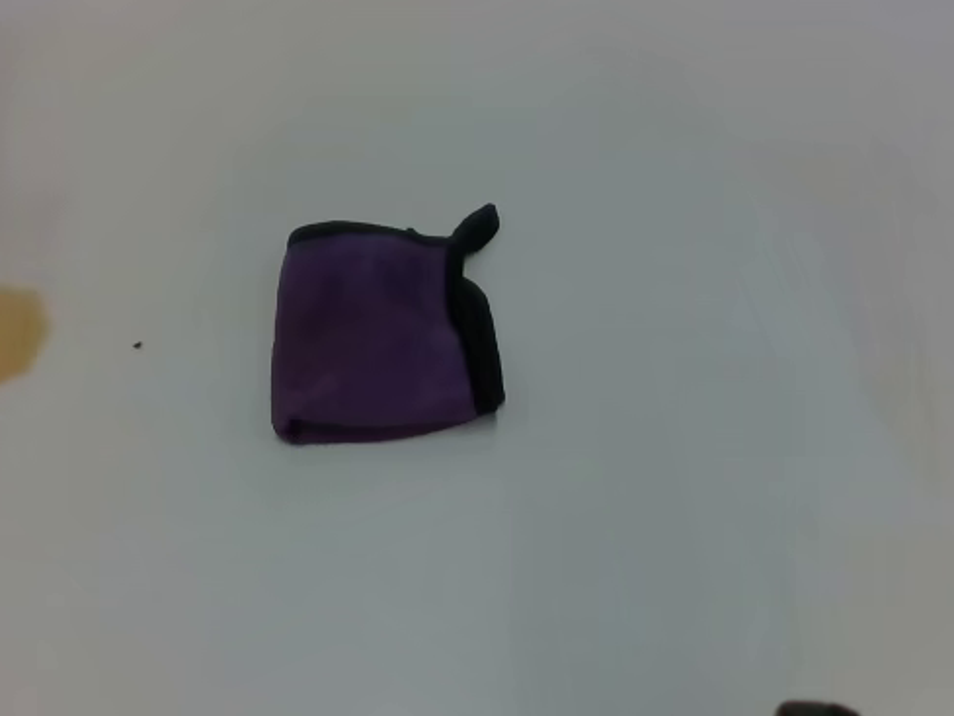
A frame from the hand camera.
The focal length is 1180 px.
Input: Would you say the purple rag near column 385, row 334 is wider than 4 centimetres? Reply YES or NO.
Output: YES
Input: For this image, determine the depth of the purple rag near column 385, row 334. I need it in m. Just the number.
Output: 0.577
